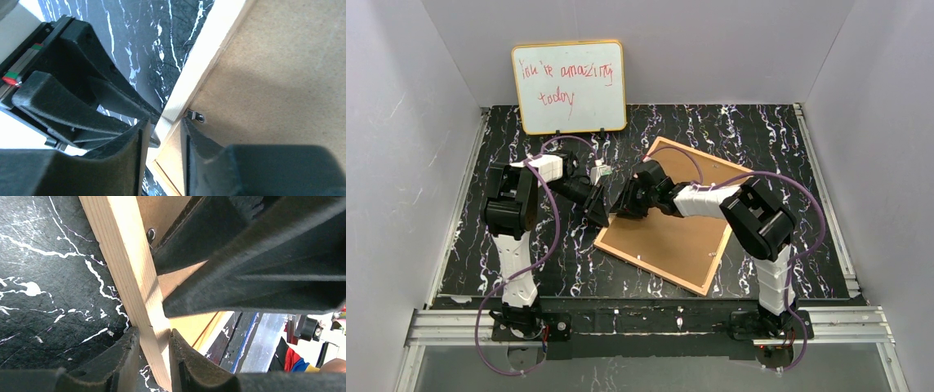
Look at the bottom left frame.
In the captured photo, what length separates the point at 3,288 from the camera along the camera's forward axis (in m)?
0.079

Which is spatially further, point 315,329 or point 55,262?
point 315,329

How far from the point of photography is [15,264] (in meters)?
0.081

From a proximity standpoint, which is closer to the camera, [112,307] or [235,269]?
[235,269]

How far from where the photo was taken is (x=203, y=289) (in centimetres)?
8.6

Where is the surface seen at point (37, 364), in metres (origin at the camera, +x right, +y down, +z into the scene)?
(-0.064, 0.033, 0.097)

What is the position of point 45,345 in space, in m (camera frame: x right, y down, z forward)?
(-0.060, 0.024, 0.098)

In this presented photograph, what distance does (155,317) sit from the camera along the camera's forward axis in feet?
0.428

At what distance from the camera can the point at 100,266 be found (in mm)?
114

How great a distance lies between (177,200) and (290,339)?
1.147m

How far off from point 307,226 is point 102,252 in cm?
8.6

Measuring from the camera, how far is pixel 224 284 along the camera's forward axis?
0.086 m

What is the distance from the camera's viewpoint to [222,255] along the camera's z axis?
0.265ft

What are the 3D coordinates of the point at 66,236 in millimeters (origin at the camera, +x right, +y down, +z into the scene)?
(-47, -25, 95)

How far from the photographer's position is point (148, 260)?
0.113 metres

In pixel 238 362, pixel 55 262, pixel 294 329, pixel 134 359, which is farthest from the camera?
pixel 294 329

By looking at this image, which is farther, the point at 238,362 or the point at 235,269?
the point at 238,362

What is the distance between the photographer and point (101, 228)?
3.93 inches

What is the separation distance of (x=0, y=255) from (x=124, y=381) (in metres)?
0.066

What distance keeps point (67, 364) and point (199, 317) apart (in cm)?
12.6

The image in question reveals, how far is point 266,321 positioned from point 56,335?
0.502 m

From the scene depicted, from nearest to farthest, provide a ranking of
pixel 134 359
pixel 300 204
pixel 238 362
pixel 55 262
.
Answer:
pixel 300 204, pixel 55 262, pixel 134 359, pixel 238 362

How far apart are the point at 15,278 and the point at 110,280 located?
0.157 ft
